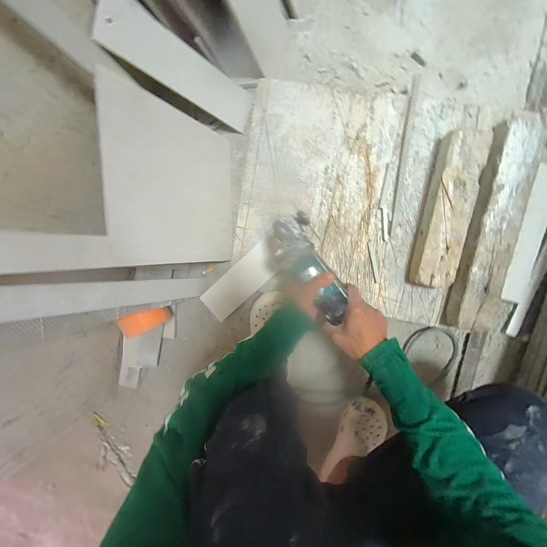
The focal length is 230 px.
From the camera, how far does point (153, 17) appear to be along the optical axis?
1.392ft

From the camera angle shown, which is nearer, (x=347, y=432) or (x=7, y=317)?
(x=7, y=317)

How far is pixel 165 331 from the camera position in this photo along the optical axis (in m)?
0.631

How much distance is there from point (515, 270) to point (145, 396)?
102.2 centimetres

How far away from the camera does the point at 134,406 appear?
67.9 cm

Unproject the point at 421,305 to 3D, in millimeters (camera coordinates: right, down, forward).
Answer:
(351, 75, 549)

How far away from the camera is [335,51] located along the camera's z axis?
1.800 ft

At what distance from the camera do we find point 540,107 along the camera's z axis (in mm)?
504

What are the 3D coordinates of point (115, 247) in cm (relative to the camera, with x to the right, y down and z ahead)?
(-25.1, -4.1, 36.7)

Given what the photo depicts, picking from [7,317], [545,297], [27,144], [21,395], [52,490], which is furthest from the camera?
[52,490]

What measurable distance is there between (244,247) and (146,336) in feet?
1.162

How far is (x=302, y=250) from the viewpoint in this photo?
410mm

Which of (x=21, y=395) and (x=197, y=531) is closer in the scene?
(x=197, y=531)

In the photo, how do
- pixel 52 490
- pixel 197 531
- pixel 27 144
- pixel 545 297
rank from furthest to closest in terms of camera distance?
pixel 52 490 → pixel 545 297 → pixel 27 144 → pixel 197 531

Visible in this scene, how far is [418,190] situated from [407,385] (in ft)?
1.341

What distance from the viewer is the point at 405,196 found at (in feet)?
1.710

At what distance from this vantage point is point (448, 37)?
1.701ft

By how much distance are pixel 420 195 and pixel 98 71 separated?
0.627m

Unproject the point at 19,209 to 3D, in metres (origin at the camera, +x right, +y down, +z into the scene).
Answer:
(-0.390, -0.099, 0.357)

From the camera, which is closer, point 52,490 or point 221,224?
point 221,224

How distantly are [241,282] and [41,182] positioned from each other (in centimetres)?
40.1

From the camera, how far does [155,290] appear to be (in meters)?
0.509

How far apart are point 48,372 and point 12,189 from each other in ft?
1.108
